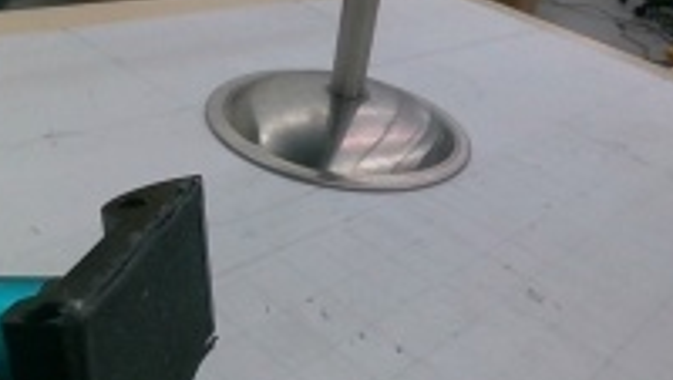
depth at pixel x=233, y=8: 57.6 centimeters
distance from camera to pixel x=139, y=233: 8.4 centimeters
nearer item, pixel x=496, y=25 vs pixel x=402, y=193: pixel x=402, y=193
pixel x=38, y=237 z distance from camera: 28.3 centimeters
